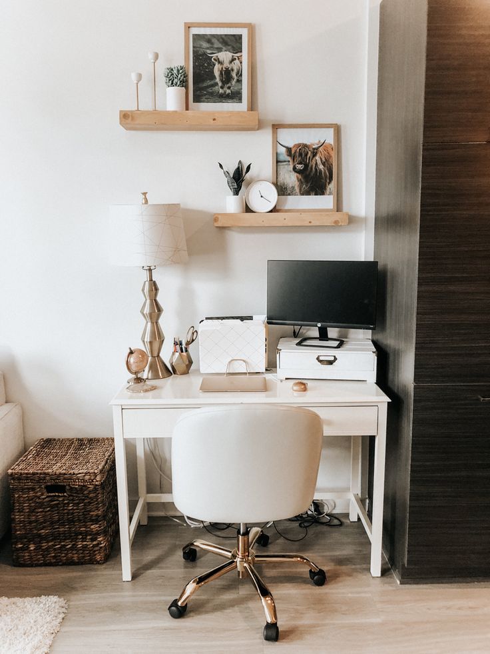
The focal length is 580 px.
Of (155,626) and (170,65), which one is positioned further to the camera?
(170,65)

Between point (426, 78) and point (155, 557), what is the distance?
219 cm

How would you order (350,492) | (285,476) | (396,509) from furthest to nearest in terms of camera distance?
(350,492), (396,509), (285,476)

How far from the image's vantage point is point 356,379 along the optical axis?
2449 millimetres

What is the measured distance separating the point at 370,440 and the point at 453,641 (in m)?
0.99

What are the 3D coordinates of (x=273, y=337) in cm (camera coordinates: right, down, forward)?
(14, 5, 283)

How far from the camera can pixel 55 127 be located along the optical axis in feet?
8.66

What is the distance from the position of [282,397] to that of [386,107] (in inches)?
52.0

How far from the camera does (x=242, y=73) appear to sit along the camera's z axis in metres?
2.62

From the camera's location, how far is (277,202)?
2.70 m

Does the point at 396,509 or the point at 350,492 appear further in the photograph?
the point at 350,492

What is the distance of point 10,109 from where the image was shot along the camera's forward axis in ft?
8.60

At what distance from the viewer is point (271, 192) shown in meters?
2.67

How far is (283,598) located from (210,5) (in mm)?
2506

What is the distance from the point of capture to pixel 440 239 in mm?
2107

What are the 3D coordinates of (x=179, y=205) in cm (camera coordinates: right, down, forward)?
(-28, -52, 251)

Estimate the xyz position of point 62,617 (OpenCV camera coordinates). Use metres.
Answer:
(-0.67, 1.07, 2.16)

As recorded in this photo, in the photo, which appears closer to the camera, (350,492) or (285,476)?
(285,476)

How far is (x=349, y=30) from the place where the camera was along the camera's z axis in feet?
8.57

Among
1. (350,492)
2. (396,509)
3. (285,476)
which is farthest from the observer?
(350,492)

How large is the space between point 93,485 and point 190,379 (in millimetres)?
591

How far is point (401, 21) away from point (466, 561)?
83.5 inches

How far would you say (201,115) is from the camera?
2.54 m
